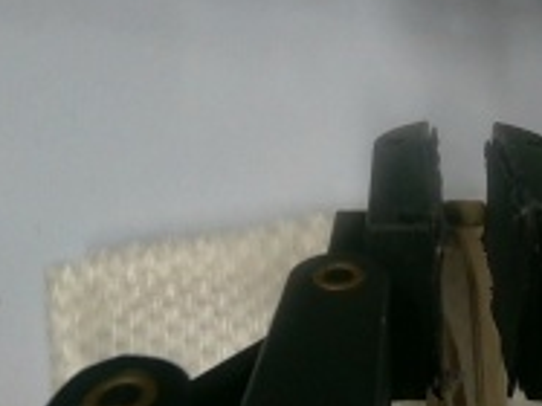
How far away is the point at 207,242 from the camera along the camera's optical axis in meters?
0.142

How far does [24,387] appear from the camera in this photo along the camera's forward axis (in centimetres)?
14.6

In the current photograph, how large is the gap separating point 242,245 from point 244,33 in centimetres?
5.1

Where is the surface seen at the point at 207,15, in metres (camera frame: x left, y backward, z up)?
(0.015, -0.155, 0.045)

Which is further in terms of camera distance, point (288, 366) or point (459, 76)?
point (459, 76)

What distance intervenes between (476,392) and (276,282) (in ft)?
0.167

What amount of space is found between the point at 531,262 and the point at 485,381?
41 millimetres

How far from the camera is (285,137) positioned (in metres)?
0.146

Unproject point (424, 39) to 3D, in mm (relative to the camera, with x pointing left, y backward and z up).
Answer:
(-37, -146, 39)

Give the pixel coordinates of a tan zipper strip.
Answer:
(459, 355)

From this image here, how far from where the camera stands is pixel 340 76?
14.7cm

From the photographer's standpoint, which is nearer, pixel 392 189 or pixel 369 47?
pixel 392 189

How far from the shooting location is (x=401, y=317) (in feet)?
0.237

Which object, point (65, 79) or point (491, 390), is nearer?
point (491, 390)

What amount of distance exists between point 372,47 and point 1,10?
8.9 cm

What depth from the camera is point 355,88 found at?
5.75 inches

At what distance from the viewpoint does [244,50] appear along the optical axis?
5.98 inches

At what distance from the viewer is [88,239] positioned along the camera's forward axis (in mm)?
149
